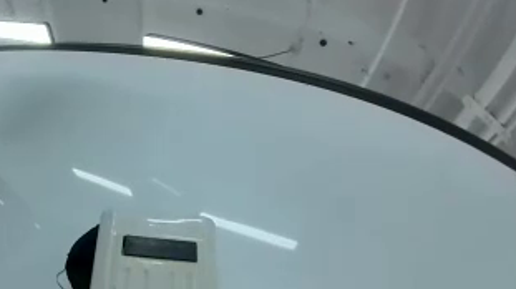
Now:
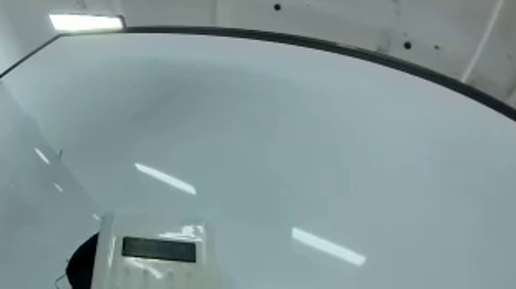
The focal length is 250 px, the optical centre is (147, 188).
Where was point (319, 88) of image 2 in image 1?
[116, 87]
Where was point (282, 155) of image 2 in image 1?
[56, 145]
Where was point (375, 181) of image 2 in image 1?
[119, 157]
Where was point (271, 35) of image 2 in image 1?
[107, 44]
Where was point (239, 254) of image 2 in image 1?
[0, 219]
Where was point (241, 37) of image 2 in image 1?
[84, 48]
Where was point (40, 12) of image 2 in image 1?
out of view
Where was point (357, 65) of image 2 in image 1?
[166, 62]
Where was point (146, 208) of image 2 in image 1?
out of view
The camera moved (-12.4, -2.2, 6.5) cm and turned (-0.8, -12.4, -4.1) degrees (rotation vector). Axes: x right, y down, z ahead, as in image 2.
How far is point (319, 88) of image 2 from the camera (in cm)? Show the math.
Match in image 1: (116, 87)
Lens distortion: too large to triangulate
Depth: about 19.1 cm
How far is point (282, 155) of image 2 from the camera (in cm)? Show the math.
Match in image 1: (56, 145)
Lens distortion: too large to triangulate
Depth: about 16.1 cm
